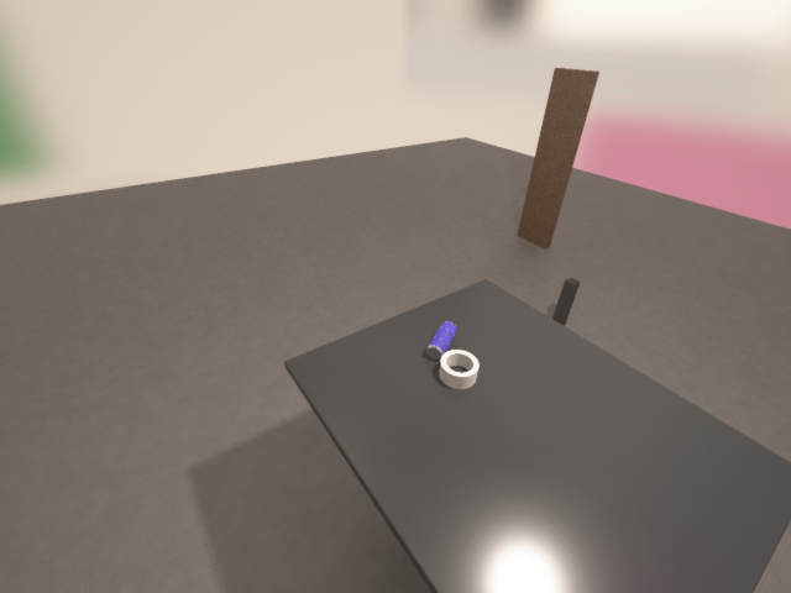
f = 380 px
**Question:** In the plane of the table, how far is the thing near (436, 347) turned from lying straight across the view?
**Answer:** 64°.

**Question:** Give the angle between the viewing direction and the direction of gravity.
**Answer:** 56°.

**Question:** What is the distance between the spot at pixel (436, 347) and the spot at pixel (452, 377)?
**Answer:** 4.3 inches.

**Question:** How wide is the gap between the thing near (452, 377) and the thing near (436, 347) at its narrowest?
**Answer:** 0.4 inches.

